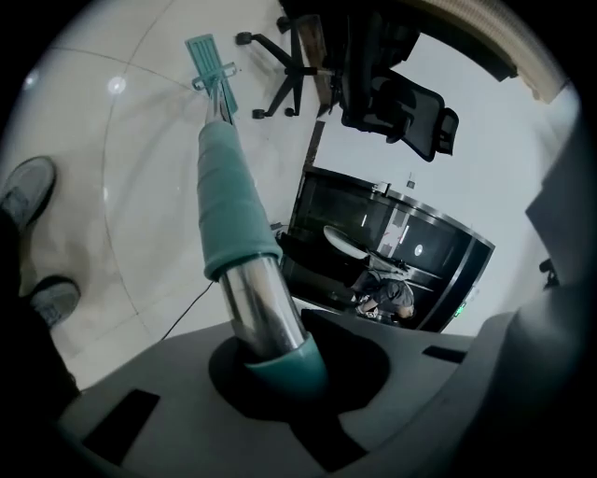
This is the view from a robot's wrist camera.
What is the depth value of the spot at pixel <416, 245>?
Around 1.53m.
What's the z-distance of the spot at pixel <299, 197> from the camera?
Around 1.69m.
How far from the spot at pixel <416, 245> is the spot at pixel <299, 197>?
Around 1.64m.
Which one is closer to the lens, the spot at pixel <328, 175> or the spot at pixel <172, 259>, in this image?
The spot at pixel <172, 259>.
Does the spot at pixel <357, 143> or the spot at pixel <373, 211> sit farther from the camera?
The spot at pixel <373, 211>.
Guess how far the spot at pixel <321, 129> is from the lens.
Around 1.38m.
